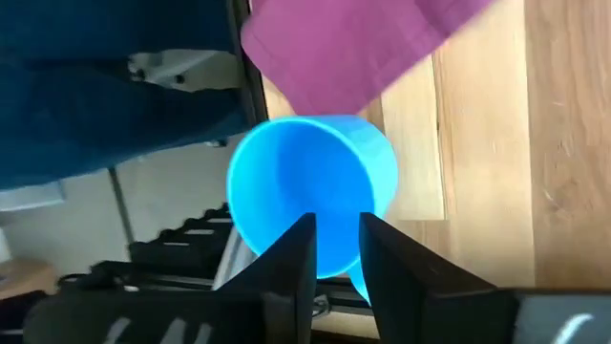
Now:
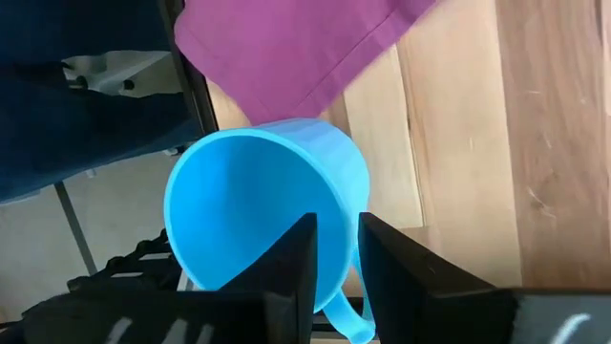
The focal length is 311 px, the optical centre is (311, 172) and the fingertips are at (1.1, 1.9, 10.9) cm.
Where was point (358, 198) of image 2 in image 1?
[386, 191]
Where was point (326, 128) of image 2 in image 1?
[363, 124]
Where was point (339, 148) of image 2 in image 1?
[374, 143]
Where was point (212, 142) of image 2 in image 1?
[270, 128]
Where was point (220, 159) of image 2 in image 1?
[273, 142]
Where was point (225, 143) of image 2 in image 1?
[281, 130]
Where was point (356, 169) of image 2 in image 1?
[387, 164]
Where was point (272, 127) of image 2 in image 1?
[319, 119]
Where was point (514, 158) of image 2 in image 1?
[533, 163]
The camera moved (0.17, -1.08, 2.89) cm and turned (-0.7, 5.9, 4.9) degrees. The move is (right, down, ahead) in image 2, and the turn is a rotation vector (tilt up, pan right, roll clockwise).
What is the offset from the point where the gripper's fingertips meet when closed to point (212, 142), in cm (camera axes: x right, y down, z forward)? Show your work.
Same point in image 1: (270, 128)
Lens distortion: small
With the camera's turn undone = (270, 128) rotated by (0.7, -5.9, -4.9) degrees = (233, 128)
Disparity in x = 233 − 212 = 21 px
Pixels from centre = 233 − 311 = -78 px
Depth = (focal length × move right − pixels from centre × move ahead) / disparity = (311 × 0.17 − (-78) × 2.89) / 21 = (52.87 − (-225.42)) / 21 = 278.29 / 21 = 13.3 cm
Right of the camera = (x − centre x) × depth / focal length = (212 − 311) × 13.3 / 311 = -4.2 cm
Down from the camera = (y − centre y) × depth / focal length = (142 − 172) × 13.3 / 311 = -1.3 cm
Offset = (right, down, depth) − fingertips = (-4.2, -1.3, 13.3) − (1.1, 1.9, 10.9) = (-5.3, -3.2, 2.4) cm
Between the fingers? no
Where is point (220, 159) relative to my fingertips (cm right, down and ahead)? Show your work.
Same point in image 1: (273, 142)
Lens distortion: small
With the camera's turn undone = (273, 142) rotated by (0.7, -5.9, -4.9) degrees = (237, 142)
Disparity in x = 237 − 220 = 17 px
Pixels from centre = 237 − 311 = -74 px
Depth = (focal length × move right − pixels from centre × move ahead) / disparity = (311 × 0.17 − (-74) × 2.89) / 17 = (52.87 − (-213.86)) / 17 = 266.73 / 17 = 15.7 cm
Right of the camera = (x − centre x) × depth / focal length = (220 − 311) × 15.7 / 311 = -4.6 cm
Down from the camera = (y − centre y) × depth / focal length = (159 − 172) × 15.7 / 311 = -0.7 cm
Offset = (right, down, depth) − fingertips = (-4.6, -0.7, 15.7) − (1.1, 1.9, 10.9) = (-5.7, -2.6, 4.8) cm
Between the fingers? no
